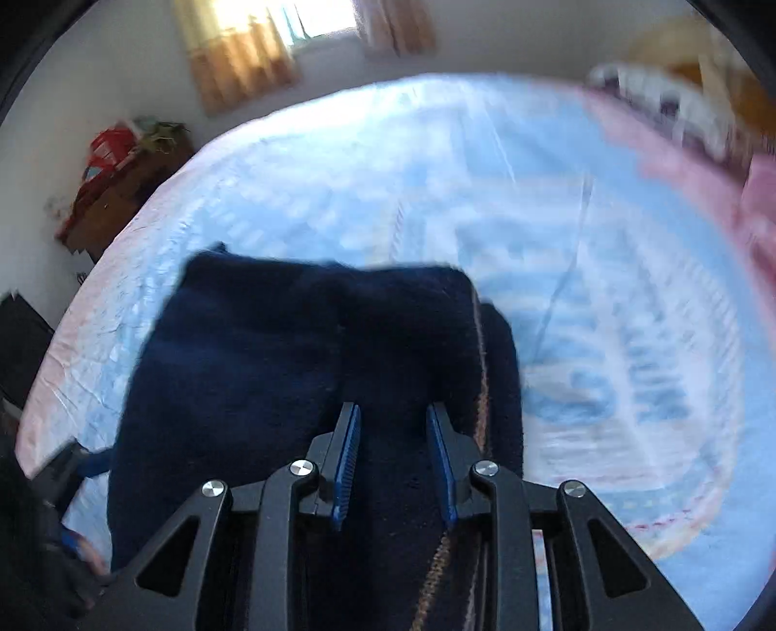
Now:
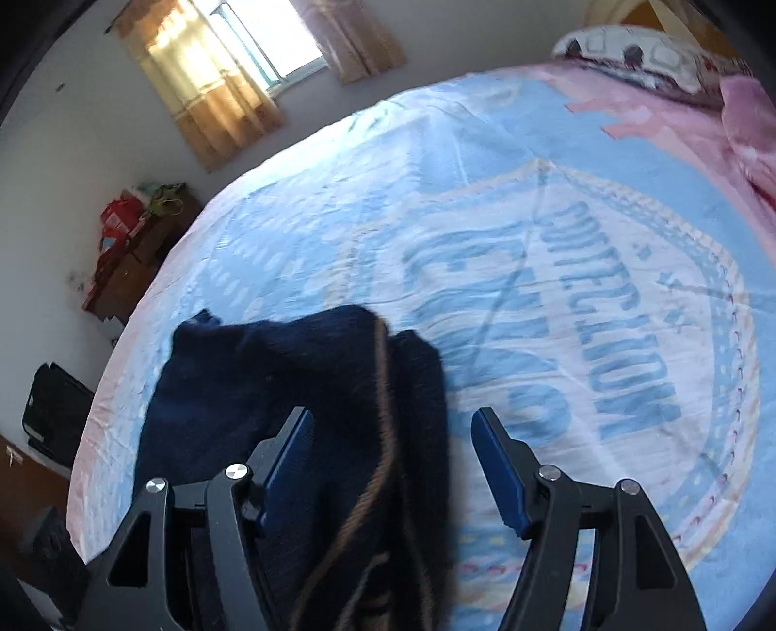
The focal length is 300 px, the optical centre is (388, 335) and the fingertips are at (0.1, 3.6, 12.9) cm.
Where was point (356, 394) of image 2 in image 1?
[463, 358]
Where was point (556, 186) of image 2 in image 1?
[598, 203]
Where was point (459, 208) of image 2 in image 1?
[509, 200]
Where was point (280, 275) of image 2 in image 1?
[306, 223]
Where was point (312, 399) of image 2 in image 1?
[397, 357]
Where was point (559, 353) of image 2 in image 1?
[606, 347]
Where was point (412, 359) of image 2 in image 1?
[494, 330]
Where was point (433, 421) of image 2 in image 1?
[512, 392]
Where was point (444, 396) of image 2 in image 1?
[518, 370]
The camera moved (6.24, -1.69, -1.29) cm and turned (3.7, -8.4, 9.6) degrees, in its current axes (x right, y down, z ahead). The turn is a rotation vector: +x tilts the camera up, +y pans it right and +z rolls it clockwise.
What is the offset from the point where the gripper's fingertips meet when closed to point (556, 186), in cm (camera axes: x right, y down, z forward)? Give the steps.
In image 1: (598, 203)
Lens distortion: too large to triangulate
Estimated depth ≈ 20.6 cm
Right of the camera ≈ 14.5 cm
Down from the camera ≈ -12.9 cm
Offset = (right, down, depth) - fingertips = (14.5, -12.9, 20.6) - (0.1, 3.6, 12.9) = (14.4, -16.5, 7.7) cm
Is that point where the fingertips would close? no
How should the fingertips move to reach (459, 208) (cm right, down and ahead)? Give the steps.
In image 1: (509, 200)
Lens distortion: too large to triangulate
Estimated depth ≈ 24.0 cm
Right of the camera ≈ 6.2 cm
Down from the camera ≈ -11.1 cm
Offset = (right, down, depth) - fingertips = (6.2, -11.1, 24.0) - (0.1, 3.6, 12.9) = (6.1, -14.7, 11.1) cm
Is that point where the fingertips would close? no
